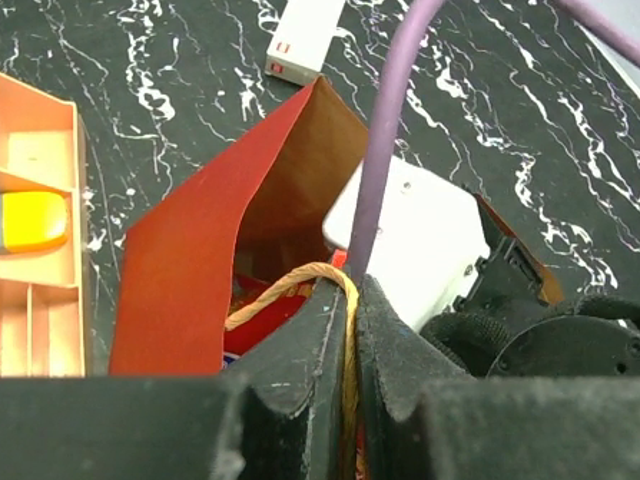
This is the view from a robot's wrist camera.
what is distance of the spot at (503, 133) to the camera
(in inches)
around 24.1 inches
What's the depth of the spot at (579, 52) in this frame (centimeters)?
around 68.4 centimeters
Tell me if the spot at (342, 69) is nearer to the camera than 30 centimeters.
nope
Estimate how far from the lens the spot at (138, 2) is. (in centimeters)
around 58.2 centimeters
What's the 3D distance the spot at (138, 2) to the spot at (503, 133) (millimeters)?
around 415 millimeters
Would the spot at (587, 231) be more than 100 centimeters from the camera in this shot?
nope
